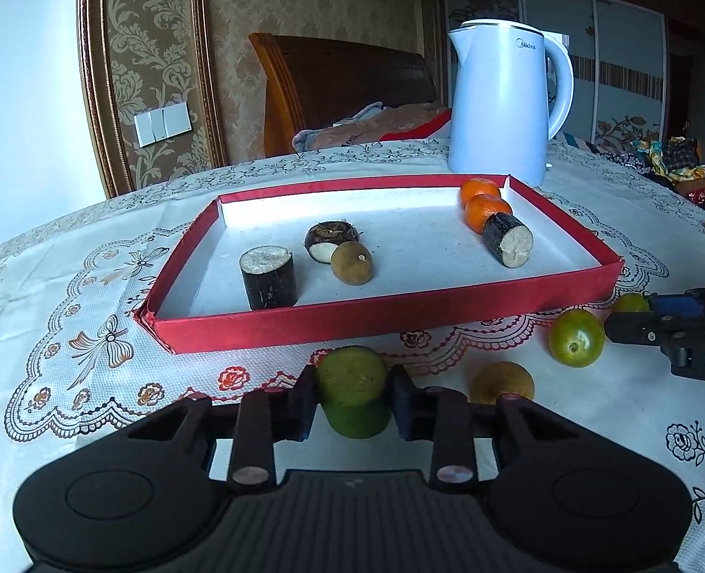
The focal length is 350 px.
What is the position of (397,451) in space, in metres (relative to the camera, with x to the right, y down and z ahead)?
(0.019, 0.072, 0.139)

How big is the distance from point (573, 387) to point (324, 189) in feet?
0.913

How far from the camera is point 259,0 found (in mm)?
929

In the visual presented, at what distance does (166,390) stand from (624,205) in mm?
565

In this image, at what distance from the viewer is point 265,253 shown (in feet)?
0.723

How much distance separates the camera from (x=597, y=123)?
98.74 inches

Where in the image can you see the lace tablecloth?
(78,306)

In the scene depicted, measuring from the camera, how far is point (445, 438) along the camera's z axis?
0.074m

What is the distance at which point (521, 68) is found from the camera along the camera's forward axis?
1.131 ft

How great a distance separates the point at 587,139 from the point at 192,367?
12.395 ft

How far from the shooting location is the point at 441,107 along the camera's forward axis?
181.2 cm

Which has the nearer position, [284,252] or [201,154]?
[284,252]

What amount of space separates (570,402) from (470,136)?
38.0 cm

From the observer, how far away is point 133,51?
604 millimetres

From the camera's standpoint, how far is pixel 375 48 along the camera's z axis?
162.4 cm

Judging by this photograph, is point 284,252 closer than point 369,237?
Yes

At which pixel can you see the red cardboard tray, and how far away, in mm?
(384, 313), 188 mm

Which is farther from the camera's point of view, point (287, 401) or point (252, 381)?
point (252, 381)

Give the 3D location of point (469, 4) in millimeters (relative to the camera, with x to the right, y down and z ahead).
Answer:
(1194, -2891, 2529)
